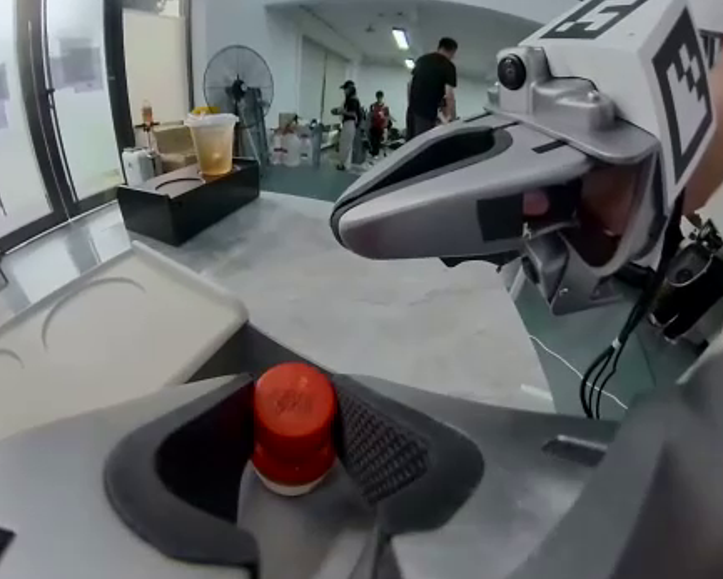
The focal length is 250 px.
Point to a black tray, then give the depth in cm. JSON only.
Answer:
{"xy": [192, 197], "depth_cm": 28.6}

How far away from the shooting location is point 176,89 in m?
1.753

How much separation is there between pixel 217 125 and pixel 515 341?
0.523 m

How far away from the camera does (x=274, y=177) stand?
10.477ft

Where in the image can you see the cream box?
(60,362)

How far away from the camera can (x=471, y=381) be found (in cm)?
23.7

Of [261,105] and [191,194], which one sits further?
[261,105]

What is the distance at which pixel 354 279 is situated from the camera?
1.050 ft

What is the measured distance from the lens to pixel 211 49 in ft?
5.501

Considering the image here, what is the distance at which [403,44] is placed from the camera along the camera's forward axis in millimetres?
3367

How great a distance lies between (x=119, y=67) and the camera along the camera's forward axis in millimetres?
1038

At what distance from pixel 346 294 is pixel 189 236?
243 millimetres

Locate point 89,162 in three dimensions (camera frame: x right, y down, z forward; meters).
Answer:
(-2.390, -1.104, 1.230)

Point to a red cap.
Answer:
(296, 411)

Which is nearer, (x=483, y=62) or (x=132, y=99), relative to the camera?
(x=132, y=99)

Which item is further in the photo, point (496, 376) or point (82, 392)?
point (496, 376)

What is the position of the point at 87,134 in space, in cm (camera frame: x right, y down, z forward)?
(-231.7, -132.9, 109.4)

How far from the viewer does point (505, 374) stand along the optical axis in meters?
0.249

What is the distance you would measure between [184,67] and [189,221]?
127.17 inches

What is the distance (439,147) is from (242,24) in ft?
12.603
